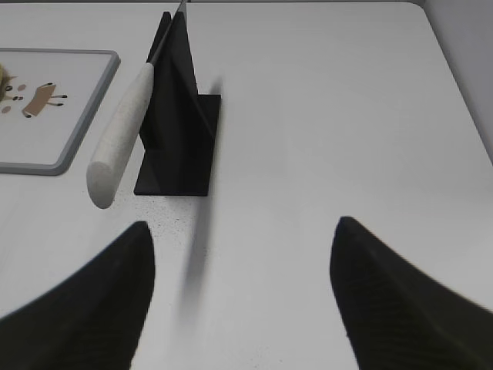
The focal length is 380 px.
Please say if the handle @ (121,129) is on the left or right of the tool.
left
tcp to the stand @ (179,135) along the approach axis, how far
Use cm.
27.3
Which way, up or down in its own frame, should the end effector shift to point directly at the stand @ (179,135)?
down
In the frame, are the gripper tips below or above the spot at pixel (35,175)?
Below
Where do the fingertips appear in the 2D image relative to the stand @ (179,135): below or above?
Below
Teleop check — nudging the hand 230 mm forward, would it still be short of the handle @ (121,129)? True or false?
False
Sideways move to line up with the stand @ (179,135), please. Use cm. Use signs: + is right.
-6.2
